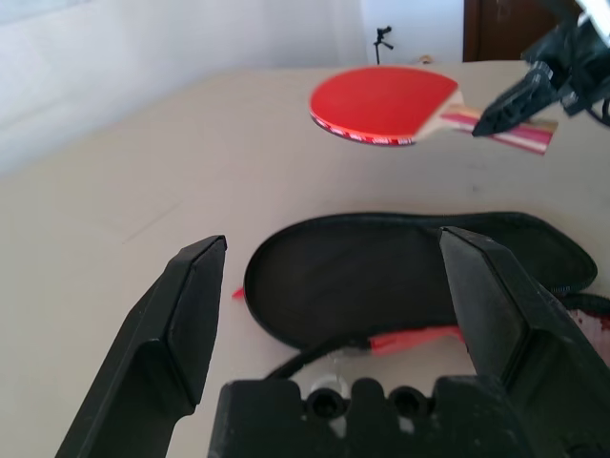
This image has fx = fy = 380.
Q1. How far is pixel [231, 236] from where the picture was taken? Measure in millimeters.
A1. About 434 mm

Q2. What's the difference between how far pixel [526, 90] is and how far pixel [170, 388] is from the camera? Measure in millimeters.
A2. About 216 mm

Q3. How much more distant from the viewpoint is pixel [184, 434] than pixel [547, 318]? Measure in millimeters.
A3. About 171 mm

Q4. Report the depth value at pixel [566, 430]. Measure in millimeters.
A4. About 69 mm

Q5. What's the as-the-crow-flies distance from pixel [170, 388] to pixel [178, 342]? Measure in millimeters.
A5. About 11 mm

